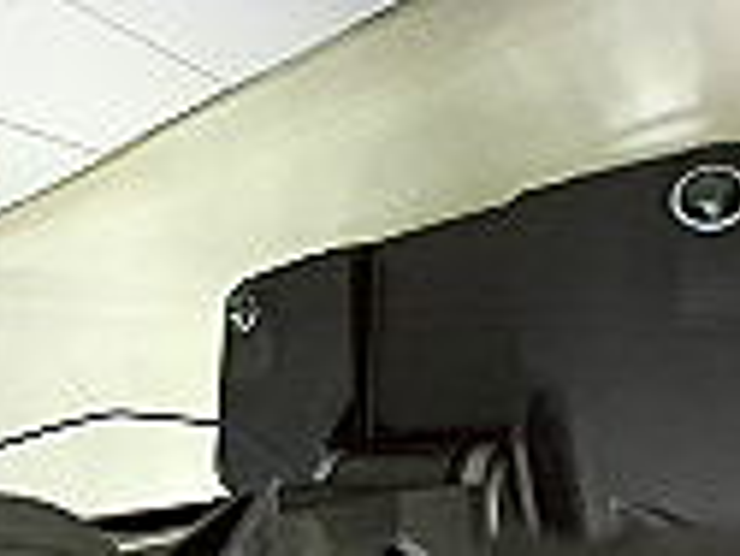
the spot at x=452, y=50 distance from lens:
91.3cm
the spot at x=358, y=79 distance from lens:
101.9cm
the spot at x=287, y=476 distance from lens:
62.8cm
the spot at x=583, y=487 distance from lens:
43.6cm
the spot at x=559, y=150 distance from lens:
80.1cm
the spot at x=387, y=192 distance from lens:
95.1cm
